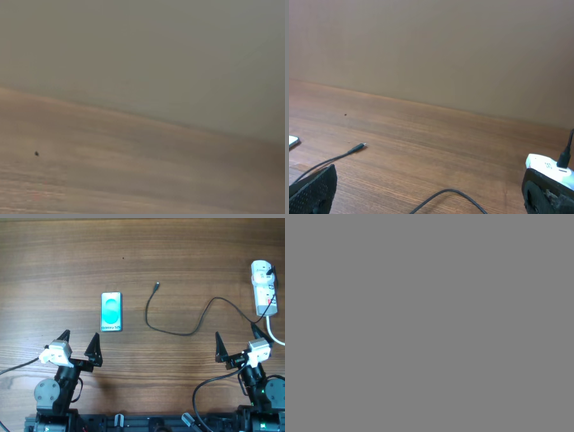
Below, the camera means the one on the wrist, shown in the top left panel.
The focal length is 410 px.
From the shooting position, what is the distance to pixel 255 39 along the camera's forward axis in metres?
0.723

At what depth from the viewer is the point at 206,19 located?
675 mm

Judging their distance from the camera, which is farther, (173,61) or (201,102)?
(201,102)

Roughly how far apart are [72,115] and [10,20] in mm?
161

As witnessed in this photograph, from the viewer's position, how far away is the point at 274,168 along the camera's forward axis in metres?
0.732

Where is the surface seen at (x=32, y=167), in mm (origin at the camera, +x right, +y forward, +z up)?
(-122, 443, -67)

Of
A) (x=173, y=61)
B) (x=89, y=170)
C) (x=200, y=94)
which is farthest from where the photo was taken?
(x=200, y=94)

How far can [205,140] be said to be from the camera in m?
0.725

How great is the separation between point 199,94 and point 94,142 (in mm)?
250

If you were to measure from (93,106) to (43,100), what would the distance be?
8.9 cm

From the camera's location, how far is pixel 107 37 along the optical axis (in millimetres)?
630

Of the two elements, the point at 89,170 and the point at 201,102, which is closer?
the point at 89,170

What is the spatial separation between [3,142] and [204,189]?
0.889 ft

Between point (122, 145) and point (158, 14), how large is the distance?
0.674ft

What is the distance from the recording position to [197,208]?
0.511m

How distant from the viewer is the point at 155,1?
2.070 feet

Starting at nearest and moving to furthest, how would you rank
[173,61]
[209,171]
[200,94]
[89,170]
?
1. [89,170]
2. [209,171]
3. [173,61]
4. [200,94]

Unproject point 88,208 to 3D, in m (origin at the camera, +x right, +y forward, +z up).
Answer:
(-0.056, 0.420, -0.105)

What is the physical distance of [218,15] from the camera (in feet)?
2.231

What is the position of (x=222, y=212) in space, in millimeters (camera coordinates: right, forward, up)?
(97, 528, -131)

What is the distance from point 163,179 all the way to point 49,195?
0.590 feet

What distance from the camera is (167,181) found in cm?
54.3

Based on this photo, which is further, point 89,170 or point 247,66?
point 247,66
